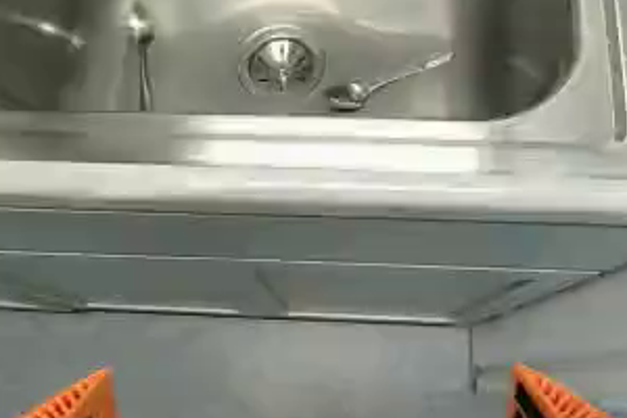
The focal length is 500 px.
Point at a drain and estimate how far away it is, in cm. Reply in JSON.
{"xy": [281, 65], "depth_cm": 65.2}
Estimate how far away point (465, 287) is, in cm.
69.2
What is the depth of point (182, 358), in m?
1.212
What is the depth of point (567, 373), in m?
0.711
